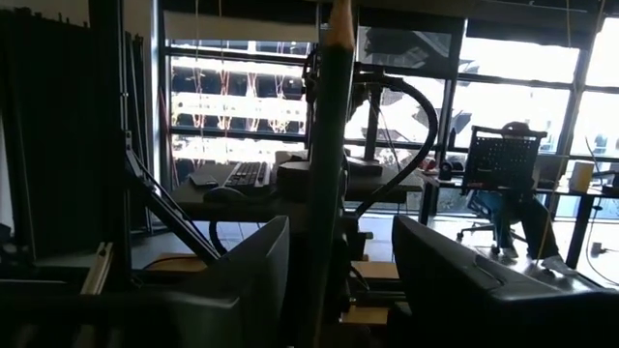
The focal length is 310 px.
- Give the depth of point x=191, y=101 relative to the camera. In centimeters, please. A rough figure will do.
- around 328 cm
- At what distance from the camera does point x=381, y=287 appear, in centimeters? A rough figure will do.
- around 62 cm
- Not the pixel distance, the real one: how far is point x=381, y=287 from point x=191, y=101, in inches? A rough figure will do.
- around 125 in
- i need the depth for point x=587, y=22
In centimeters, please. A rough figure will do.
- around 330 cm
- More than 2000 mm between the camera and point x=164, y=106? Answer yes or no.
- yes
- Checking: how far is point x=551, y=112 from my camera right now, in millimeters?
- around 3477 mm
